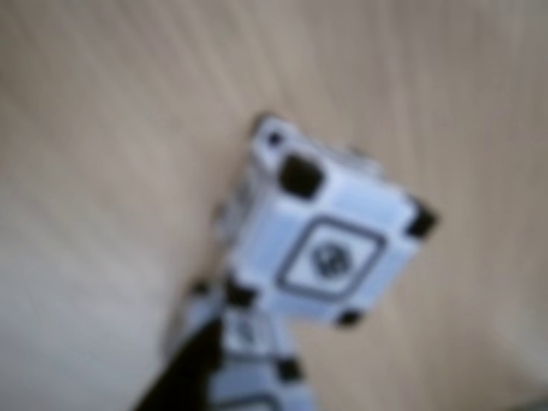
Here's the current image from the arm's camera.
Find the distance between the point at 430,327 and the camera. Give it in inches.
approximately 5.6in
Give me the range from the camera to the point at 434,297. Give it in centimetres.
approximately 13.4cm
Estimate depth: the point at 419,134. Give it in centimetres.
approximately 10.2cm
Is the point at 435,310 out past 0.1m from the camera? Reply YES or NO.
YES
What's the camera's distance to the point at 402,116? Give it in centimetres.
approximately 9.9cm
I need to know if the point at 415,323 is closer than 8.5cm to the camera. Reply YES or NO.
NO
